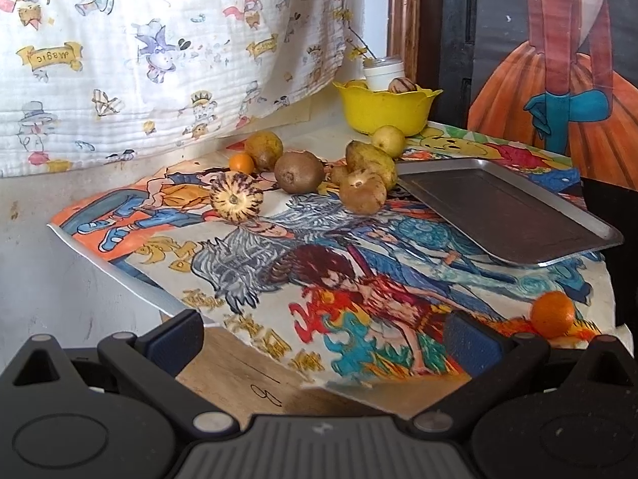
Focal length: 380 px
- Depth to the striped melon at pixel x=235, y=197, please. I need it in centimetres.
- 35 centimetres.
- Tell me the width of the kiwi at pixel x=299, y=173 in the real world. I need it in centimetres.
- 6 centimetres.
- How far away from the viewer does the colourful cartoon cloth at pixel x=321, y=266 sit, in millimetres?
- 277 millimetres.
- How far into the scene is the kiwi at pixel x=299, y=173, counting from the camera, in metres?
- 0.41 metres.
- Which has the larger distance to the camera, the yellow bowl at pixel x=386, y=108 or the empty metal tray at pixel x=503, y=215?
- The yellow bowl.
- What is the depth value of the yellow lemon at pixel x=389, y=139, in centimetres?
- 57 centimetres.
